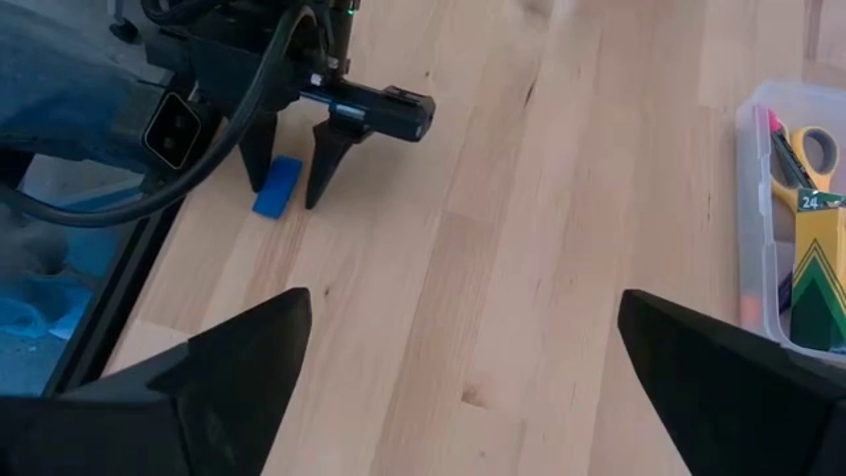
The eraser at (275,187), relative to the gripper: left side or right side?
left
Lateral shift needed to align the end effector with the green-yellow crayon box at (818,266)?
26.5 centimeters to the right
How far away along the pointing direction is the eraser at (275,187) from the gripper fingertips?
approximately 22.2 centimeters
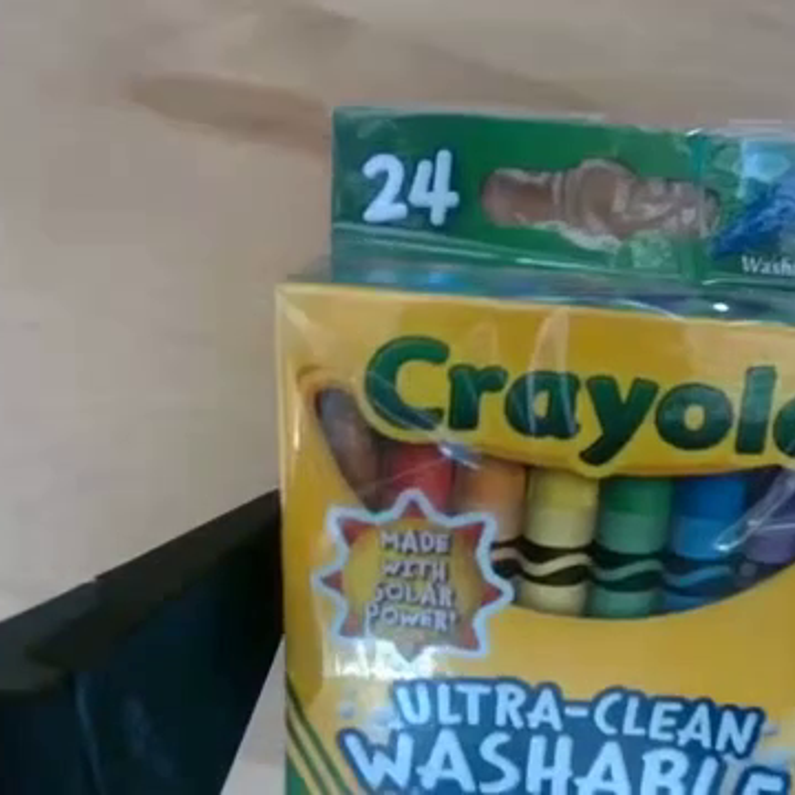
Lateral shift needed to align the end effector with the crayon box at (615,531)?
0.2 centimeters to the right
